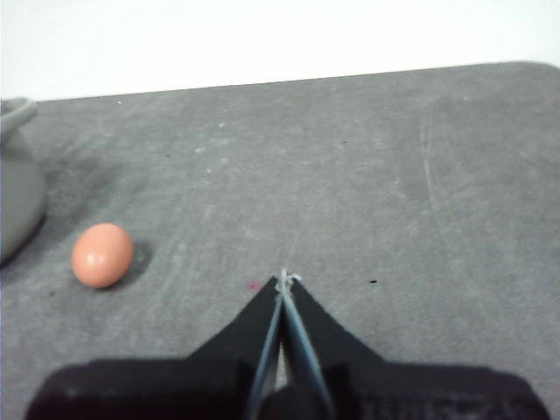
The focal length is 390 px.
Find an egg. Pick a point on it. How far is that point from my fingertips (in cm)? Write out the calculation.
Where the fingertips would meet: pixel (286, 284), depth ≈ 13.4 cm
Egg: pixel (101, 254), depth ≈ 29.0 cm
Ahead = object depth − fingertip depth = 29.0 − 13.4 = 15.6 cm
Right of the fingertips ≈ -13.5 cm
Down from the fingertips ≈ 0.7 cm
Distance = √(ahead² + right² + down²) = √(15.6² + (-13.5)² + 0.7²) = 20.6 cm
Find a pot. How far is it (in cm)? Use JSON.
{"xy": [16, 184], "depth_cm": 32.6}
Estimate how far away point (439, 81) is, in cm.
63.8
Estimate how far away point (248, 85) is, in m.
0.72
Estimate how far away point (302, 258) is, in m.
0.32
